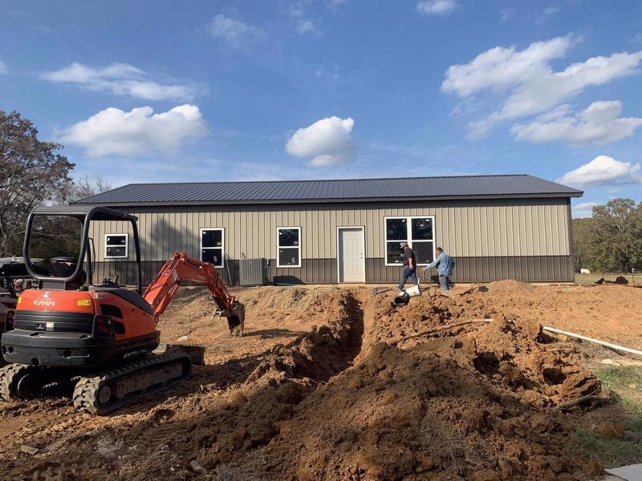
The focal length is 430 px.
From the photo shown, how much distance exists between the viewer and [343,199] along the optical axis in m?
16.8

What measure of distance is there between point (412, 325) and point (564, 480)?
4858mm

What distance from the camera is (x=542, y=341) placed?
23.6 feet

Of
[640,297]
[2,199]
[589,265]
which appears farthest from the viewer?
[589,265]

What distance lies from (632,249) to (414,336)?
46.7 m

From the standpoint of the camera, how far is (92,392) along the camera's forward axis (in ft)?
16.2

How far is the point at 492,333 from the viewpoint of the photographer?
6520 mm

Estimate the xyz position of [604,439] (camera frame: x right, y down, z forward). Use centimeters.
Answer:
(263, 185, 398)

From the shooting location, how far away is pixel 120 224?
1812 cm

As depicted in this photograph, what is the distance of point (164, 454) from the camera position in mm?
3764

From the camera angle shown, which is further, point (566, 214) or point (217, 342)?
point (566, 214)

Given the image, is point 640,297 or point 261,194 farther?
point 261,194

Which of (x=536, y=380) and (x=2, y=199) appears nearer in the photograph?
(x=536, y=380)

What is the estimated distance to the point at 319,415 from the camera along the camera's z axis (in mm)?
4223

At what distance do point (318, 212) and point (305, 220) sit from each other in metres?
0.61

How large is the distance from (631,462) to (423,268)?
13157 mm

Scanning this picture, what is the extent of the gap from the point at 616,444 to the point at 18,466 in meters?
5.37

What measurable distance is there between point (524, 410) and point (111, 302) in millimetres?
4839

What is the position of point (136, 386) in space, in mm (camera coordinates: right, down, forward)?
(-2414, 1912, 5602)

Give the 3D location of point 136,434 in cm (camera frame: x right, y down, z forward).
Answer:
(-186, 195, 431)

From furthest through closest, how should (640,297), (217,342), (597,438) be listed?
(640,297) → (217,342) → (597,438)

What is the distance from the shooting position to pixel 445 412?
3916 millimetres

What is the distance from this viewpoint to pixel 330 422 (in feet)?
13.0
